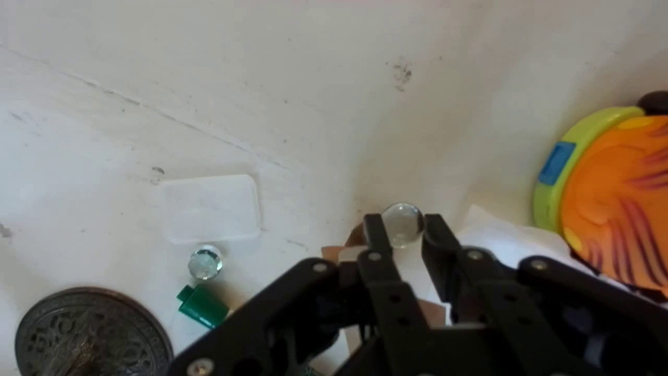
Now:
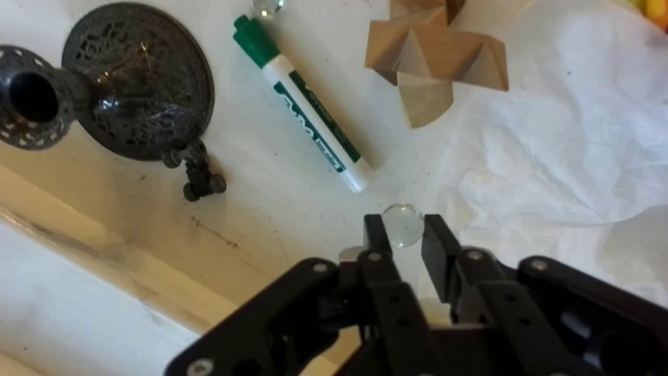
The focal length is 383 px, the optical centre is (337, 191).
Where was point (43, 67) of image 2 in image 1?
out of view
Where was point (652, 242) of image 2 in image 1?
out of view
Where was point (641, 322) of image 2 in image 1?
on the gripper
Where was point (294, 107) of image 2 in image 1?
hidden
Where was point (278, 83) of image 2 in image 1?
hidden
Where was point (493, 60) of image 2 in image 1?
hidden
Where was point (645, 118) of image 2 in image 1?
hidden
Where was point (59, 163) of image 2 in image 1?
out of view
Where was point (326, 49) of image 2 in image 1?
hidden
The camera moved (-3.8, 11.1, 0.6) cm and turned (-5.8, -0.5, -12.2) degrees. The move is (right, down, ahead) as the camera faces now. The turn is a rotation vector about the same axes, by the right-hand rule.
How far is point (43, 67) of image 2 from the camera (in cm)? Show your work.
Same point in image 1: out of view, so can't triangulate
Estimated depth: about 15.8 cm
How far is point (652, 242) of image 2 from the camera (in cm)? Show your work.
Same point in image 1: out of view, so can't triangulate
Estimated depth: about 23.3 cm
